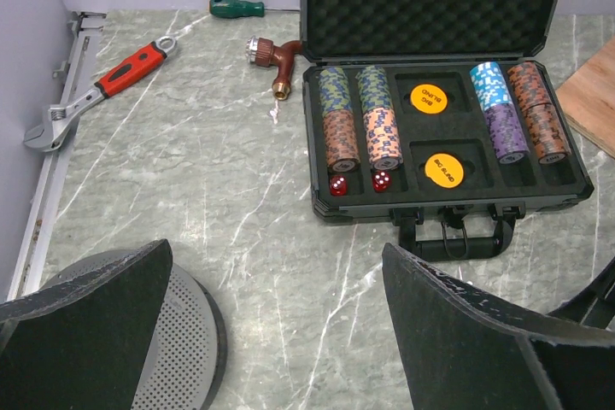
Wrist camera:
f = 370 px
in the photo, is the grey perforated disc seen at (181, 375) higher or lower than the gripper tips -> In the photo, the grey perforated disc seen at (181, 375) appears lower than the gripper tips.
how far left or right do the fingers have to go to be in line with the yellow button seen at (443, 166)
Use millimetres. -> Close to 195 millimetres to the right.
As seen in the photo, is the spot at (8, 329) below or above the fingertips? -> The spot at (8, 329) appears below the fingertips in the photo.
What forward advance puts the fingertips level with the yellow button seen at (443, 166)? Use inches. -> It's 9.9 inches.
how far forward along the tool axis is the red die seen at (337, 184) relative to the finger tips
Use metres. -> Roughly 0.217 metres.
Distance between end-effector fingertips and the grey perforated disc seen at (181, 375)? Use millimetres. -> About 252 millimetres straight-line.
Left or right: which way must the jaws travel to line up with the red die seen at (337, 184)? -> The red die seen at (337, 184)? right.
